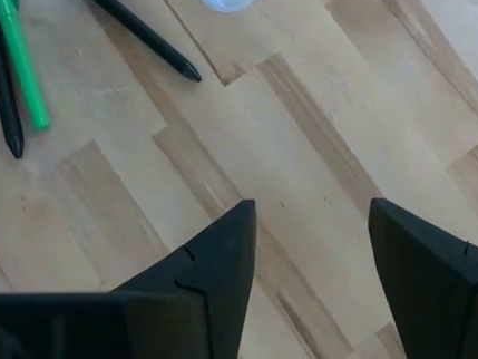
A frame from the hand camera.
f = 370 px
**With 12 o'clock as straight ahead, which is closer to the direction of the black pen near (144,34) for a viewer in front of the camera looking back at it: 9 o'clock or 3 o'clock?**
3 o'clock

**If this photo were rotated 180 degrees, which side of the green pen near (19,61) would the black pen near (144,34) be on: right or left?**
left

